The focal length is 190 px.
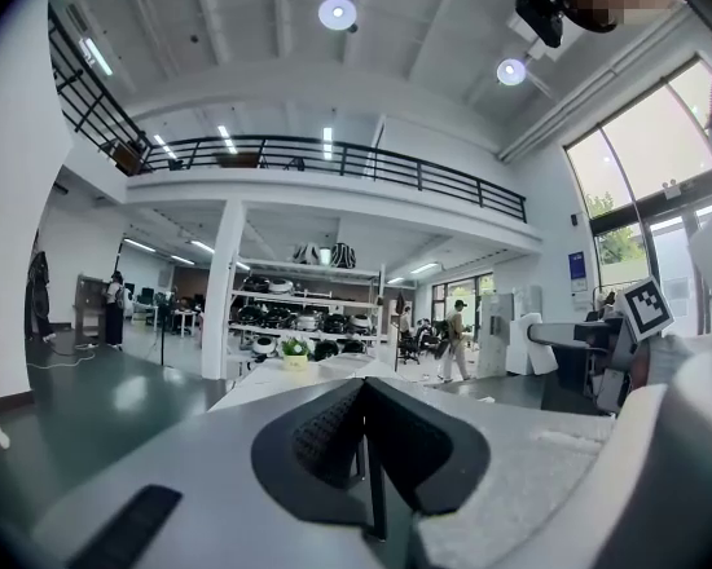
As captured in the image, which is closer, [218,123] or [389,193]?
[389,193]

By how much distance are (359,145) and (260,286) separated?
2671 mm

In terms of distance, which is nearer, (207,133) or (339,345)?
(339,345)

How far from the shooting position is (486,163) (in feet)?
11.15

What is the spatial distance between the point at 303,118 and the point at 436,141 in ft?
12.50

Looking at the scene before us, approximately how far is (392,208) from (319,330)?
1909 mm

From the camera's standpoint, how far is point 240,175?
2253 mm

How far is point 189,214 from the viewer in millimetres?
3113

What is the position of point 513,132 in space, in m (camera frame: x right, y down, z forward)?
(3.819, -3.726, 3.194)

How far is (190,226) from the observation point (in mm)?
3700

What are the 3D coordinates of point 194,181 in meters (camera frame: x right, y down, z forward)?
(-2.358, -1.469, 2.196)

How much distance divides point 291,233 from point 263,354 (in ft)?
8.81

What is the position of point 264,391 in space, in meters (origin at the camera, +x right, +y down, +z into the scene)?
(-0.340, 0.397, 0.646)

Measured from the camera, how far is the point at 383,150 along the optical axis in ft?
9.27

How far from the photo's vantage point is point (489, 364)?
3.65m

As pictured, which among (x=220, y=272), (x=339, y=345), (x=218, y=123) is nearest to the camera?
(x=220, y=272)

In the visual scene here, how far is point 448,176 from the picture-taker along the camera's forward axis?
3086 millimetres

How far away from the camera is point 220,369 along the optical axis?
2158 millimetres

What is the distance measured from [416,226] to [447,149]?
2222mm

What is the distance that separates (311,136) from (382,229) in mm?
4348

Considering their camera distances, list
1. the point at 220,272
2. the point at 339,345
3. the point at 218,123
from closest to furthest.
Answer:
the point at 220,272
the point at 339,345
the point at 218,123

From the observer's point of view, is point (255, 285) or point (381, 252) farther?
point (381, 252)

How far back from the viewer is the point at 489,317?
388.6 centimetres
